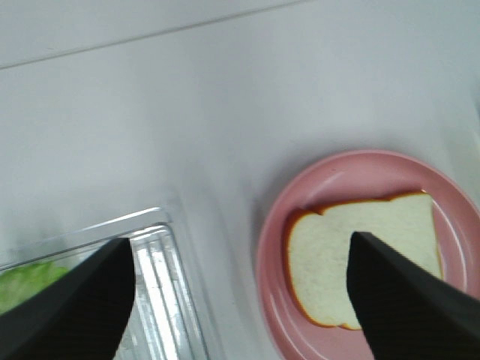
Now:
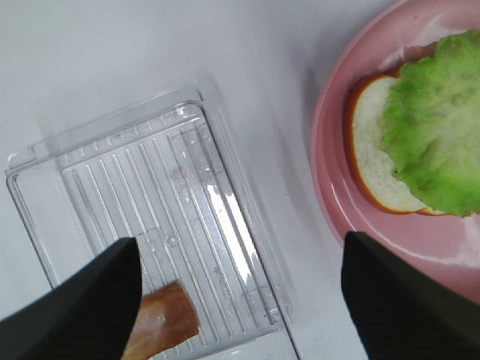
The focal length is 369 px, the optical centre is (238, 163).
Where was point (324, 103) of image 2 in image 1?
[268, 230]
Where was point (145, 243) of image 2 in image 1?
hidden
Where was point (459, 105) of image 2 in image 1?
hidden
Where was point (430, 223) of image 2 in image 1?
[349, 335]
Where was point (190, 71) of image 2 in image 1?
[162, 192]
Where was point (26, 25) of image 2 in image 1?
[25, 142]
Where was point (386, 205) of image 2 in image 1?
[314, 319]
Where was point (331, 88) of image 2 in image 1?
[274, 219]
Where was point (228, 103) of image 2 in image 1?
[190, 220]
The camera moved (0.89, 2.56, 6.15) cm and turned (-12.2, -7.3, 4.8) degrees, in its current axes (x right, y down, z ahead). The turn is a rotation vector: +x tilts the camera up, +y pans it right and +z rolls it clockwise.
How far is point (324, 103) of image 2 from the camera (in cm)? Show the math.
Same point in image 1: (268, 230)
Lens distortion: small
Corrected for the turn = (268, 230) rotated by (12.2, 7.3, -4.8) degrees = (318, 146)
Parallax in y = 146 - 103 = 43 px
Pixels from centre = 146 - 163 = -17 px
Depth = (focal length × move down - pixels from centre × move ahead) / parallax = (369 × 2.56 - (-17) × 6.15) / 43 = (944.64 - (-104.55)) / 43 = 1049.19 / 43 = 24.4 cm
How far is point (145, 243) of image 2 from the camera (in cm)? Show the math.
Same point in image 1: hidden, so can't triangulate
Estimated depth ≈ 28.4 cm
